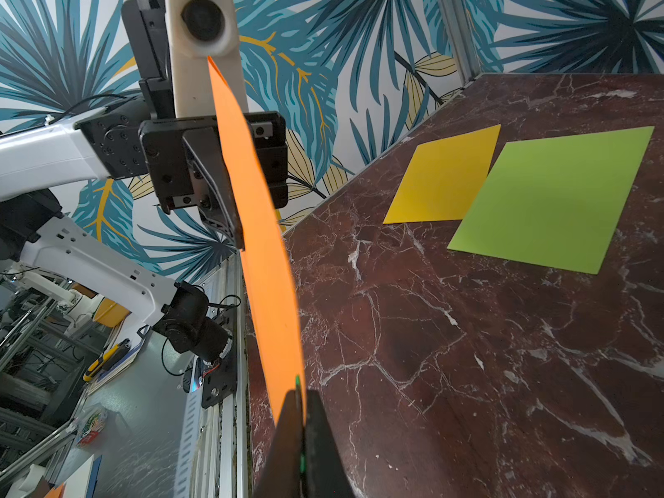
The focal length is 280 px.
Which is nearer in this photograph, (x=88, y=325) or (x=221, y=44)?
(x=221, y=44)

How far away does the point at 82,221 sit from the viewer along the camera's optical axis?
623mm

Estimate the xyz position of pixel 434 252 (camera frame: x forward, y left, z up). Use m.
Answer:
(0.423, -0.145, -0.005)

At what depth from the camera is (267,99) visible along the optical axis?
0.62 metres

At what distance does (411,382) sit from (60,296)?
142.4 cm

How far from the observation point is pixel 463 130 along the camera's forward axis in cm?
57.3

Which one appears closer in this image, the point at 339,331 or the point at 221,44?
the point at 221,44

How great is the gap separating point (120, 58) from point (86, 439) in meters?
0.76

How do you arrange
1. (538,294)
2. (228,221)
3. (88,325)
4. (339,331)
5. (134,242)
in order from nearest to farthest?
(228,221), (538,294), (339,331), (134,242), (88,325)

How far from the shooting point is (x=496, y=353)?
30.4cm

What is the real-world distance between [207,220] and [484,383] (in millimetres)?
292

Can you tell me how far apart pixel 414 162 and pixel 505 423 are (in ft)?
1.46

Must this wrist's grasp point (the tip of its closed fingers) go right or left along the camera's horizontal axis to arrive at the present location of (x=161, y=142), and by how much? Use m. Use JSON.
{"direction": "left", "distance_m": 0.099}

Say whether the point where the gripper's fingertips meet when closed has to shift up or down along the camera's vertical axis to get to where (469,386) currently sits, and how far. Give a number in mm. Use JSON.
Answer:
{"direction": "down", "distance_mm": 78}

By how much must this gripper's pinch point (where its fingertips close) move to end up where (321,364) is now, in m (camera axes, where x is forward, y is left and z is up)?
(0.307, 0.007, -0.104)

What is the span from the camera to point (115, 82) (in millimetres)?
520

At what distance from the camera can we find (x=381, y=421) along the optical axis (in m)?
0.32

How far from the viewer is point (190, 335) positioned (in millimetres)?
438

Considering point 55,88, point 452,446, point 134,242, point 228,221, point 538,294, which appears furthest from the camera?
point 134,242

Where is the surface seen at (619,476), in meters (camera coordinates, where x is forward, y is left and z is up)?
(0.221, -0.197, -0.147)

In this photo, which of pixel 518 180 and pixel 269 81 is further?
pixel 269 81

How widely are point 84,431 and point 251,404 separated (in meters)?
0.49

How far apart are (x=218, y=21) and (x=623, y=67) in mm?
606

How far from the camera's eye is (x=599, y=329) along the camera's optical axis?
277 mm

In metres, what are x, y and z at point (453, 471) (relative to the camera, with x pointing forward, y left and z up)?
(0.262, -0.105, -0.182)

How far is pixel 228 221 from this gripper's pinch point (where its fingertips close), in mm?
94

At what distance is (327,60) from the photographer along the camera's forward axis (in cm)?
62.8
